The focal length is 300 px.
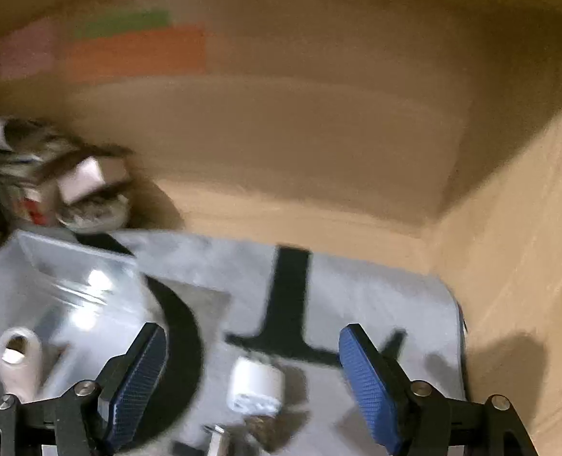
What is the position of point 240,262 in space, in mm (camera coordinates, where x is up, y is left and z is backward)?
(-39, 46, -336)

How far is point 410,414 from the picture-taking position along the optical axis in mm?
63

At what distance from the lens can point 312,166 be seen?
1.188 ft

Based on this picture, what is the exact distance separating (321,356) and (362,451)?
0.316 ft

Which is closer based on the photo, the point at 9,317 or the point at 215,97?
the point at 9,317

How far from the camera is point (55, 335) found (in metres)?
0.214

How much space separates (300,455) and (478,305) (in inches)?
8.70

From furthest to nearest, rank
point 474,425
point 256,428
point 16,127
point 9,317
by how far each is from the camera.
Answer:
1. point 16,127
2. point 9,317
3. point 256,428
4. point 474,425

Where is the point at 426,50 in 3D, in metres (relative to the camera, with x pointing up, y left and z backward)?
(0.203, -0.169, -0.264)

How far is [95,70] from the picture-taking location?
29.8 cm

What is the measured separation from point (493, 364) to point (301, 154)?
310 mm

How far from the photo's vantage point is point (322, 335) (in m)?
0.269

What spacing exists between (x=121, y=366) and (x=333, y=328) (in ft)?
0.772

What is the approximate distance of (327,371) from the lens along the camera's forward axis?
23.6 centimetres

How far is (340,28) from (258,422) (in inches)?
14.72

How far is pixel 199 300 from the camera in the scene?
286mm

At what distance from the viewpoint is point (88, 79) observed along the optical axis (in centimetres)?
30.5

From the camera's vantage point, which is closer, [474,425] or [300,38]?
[474,425]

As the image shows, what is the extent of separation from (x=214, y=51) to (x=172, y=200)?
0.213 meters

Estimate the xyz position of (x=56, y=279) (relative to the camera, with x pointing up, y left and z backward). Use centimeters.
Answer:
(-5.0, 23.9, -24.8)

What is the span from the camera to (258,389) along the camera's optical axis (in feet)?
0.608

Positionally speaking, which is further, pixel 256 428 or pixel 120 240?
pixel 120 240

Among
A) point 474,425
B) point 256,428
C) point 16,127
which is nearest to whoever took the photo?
point 474,425
